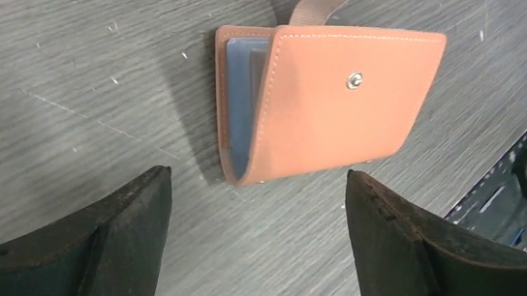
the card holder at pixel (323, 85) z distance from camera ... 18 cm
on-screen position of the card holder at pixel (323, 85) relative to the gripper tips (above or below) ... above
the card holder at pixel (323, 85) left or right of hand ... right
